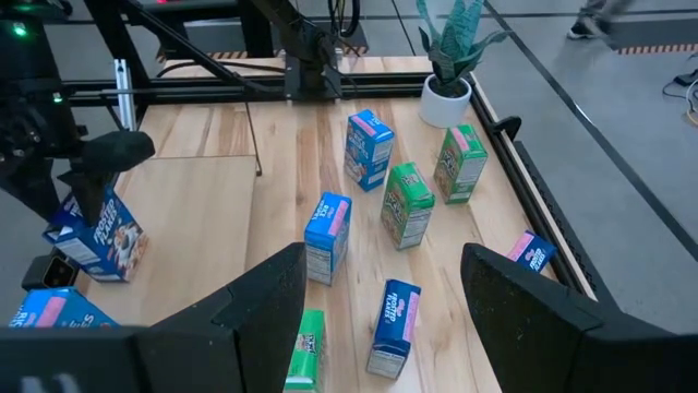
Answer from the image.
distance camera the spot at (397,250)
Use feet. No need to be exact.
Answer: approx. 2 ft
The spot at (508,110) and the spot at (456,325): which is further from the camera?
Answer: the spot at (508,110)
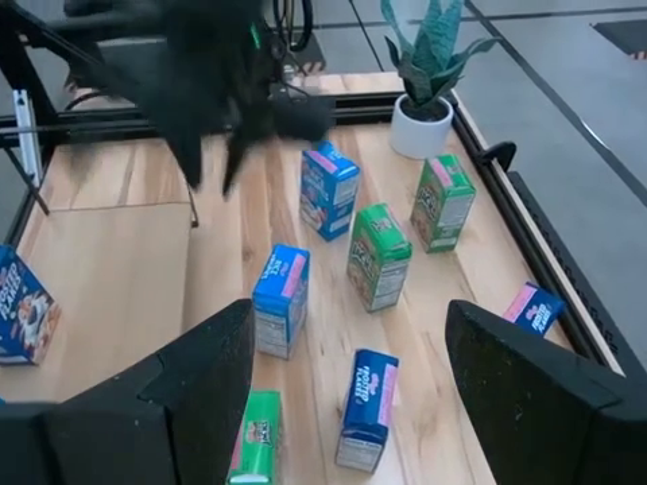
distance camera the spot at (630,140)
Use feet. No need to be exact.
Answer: approx. 8 ft
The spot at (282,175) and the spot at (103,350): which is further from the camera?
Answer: the spot at (282,175)
